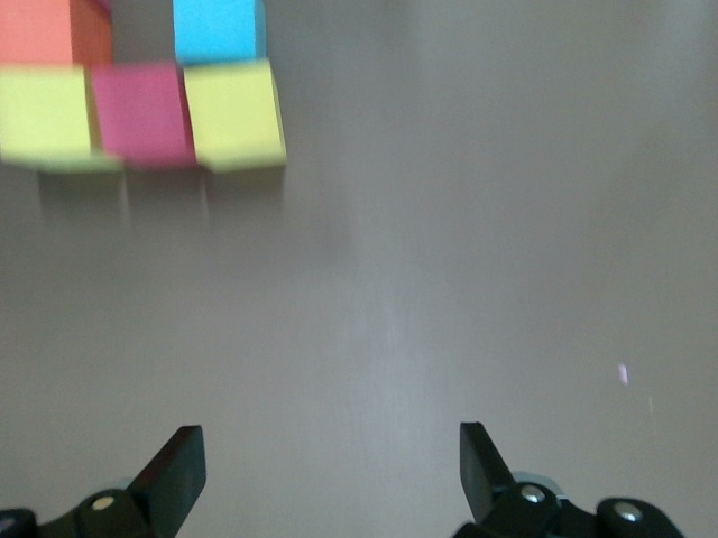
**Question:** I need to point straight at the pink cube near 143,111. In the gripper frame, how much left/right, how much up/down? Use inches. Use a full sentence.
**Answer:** The alignment correction needed for the pink cube near 143,111 in the tool frame is 6 inches to the left and 6 inches up.

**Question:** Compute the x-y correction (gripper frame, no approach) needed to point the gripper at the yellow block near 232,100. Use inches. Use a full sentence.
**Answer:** To line the gripper up with the yellow block near 232,100 in its own frame, it should move 3 inches to the left and 7 inches up.

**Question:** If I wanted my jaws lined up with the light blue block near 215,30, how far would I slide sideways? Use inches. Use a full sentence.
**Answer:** The horizontal offset in the image from the tool tip to the light blue block near 215,30 is 4 inches to the left.

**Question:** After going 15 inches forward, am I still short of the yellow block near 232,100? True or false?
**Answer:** False

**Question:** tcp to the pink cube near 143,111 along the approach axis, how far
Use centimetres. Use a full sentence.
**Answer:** Along the gripper's pointing direction, the pink cube near 143,111 lies ahead of the fingertips by 17 centimetres.

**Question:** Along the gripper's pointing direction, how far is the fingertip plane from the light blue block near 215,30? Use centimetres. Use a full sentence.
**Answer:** The forward distance from the fingertips along the gripper's pointing direction to the light blue block near 215,30 is 17 centimetres.

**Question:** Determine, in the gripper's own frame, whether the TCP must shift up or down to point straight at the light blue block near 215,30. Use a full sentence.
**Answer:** To aim directly at the light blue block near 215,30, the end effector must shift, in its own frame, up.

